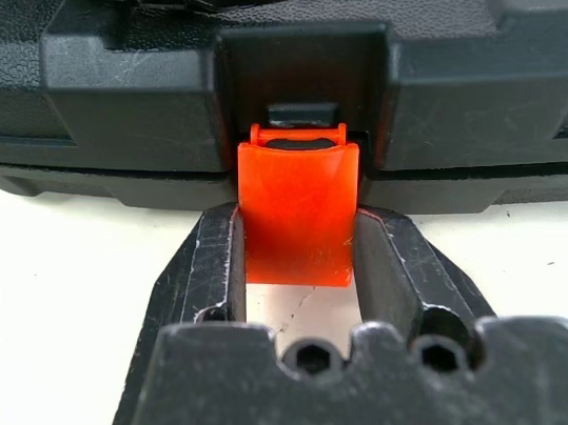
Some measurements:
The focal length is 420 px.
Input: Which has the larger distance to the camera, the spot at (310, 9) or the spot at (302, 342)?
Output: spot at (310, 9)
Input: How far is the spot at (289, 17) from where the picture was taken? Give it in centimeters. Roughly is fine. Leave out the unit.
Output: 8
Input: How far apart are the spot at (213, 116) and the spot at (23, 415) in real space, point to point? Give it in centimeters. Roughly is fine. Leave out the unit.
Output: 10
